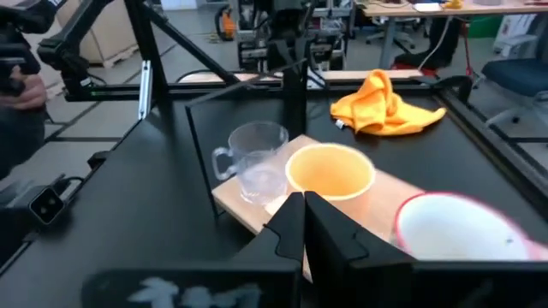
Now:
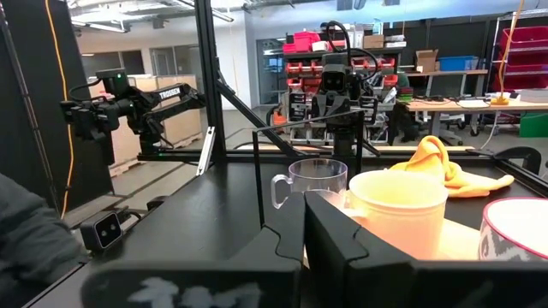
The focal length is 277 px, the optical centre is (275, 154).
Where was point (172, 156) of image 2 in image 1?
[107, 95]
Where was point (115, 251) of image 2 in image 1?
[61, 222]
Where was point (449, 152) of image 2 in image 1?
[394, 81]
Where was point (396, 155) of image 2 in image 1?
[344, 85]
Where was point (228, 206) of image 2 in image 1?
[176, 159]
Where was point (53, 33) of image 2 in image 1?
out of view
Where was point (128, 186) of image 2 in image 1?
[65, 113]
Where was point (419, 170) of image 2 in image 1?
[363, 106]
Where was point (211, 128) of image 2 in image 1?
[147, 63]
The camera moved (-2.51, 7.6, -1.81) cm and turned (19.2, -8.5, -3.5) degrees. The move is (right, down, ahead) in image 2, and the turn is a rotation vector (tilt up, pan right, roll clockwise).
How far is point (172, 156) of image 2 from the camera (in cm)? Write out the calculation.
Match in image 1: (107, 95)
Lens distortion: small
With the camera's turn undone = (107, 95) rotated by (-19.2, 8.5, 3.5) degrees = (162, 182)
Parallax in y = 182 − 156 = 26 px
Pixels from centre = 182 − 154 = 28 px
Depth = (focal length × move down − pixels from centre × move ahead) ÷ parallax = (277 × 7.6 − 28 × (-1.81)) ÷ 26 = (2105.2 − (-50.68)) ÷ 26 = 2155.88 ÷ 26 = 82.9 cm
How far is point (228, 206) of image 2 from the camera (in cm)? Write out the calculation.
Match in image 1: (176, 159)
Lens distortion: small
With the camera's turn undone = (176, 159) rotated by (-19.2, 8.5, 3.5) degrees = (213, 249)
Parallax in y = 249 − 206 = 43 px
Pixels from centre = 249 − 154 = 95 px
Depth = (focal length × move down − pixels from centre × move ahead) ÷ parallax = (277 × 7.6 − 95 × (-1.81)) ÷ 43 = (2105.2 − (-171.95)) ÷ 43 = 2277.15 ÷ 43 = 53.0 cm
